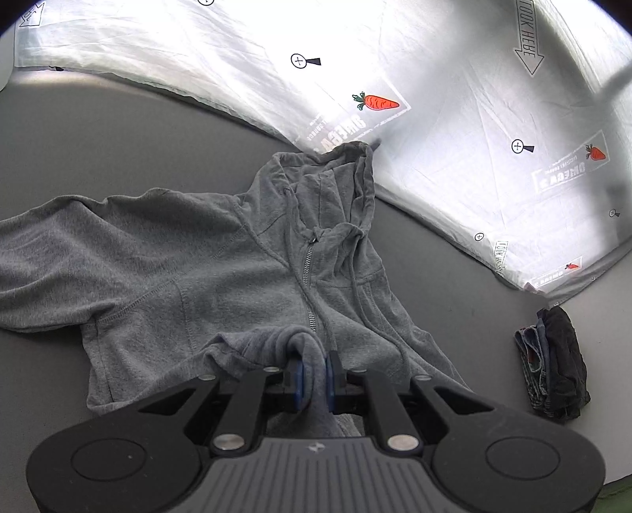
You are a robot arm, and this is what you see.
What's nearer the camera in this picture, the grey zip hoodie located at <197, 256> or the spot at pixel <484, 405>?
spot at pixel <484, 405>
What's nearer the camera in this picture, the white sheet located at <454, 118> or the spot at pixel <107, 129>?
spot at pixel <107, 129>
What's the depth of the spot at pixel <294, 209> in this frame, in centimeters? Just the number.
38
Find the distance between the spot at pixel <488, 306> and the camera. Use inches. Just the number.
25
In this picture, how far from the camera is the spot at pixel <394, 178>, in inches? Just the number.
22
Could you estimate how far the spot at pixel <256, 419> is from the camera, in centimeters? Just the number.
7
